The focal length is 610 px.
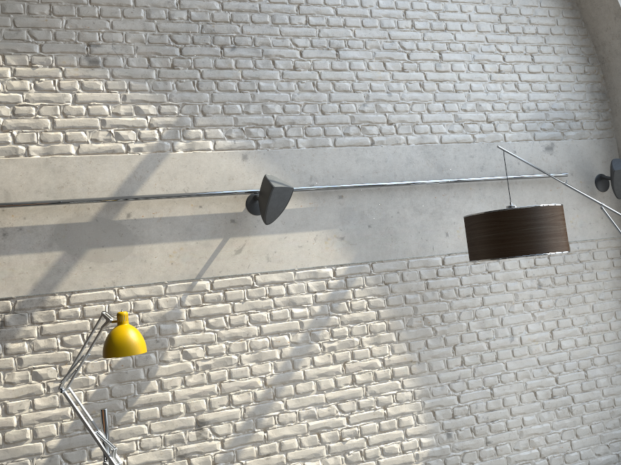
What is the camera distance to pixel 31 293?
336cm

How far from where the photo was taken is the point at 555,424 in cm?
444

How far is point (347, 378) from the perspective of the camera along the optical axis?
3947 mm

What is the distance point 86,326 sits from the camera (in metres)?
3.44

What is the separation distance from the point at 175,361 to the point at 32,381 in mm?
776

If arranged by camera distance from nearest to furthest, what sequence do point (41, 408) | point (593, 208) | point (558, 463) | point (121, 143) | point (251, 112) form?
point (41, 408), point (121, 143), point (251, 112), point (558, 463), point (593, 208)

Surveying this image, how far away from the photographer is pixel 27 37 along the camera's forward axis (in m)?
3.48

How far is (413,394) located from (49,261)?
243cm

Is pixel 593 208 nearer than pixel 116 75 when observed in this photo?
No

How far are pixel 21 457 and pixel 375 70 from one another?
10.6 ft

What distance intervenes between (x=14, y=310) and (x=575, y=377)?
3.80 m

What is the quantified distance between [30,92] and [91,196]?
0.70 m

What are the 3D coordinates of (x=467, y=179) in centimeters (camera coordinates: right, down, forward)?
(111, -37, 434)

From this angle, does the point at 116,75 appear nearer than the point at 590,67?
Yes

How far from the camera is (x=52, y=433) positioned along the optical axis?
131 inches

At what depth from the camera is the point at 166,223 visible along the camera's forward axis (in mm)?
3647

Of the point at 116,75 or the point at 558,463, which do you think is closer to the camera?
the point at 116,75

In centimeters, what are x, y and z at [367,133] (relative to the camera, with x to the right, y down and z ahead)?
(39, -68, 416)

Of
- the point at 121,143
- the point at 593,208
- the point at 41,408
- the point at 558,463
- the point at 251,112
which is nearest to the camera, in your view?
the point at 41,408

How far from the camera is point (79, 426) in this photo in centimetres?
339

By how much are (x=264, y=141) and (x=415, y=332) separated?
1.62 metres

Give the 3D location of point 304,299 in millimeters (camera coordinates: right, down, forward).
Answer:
(-40, 421, 3897)

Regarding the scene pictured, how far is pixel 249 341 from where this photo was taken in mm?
3754
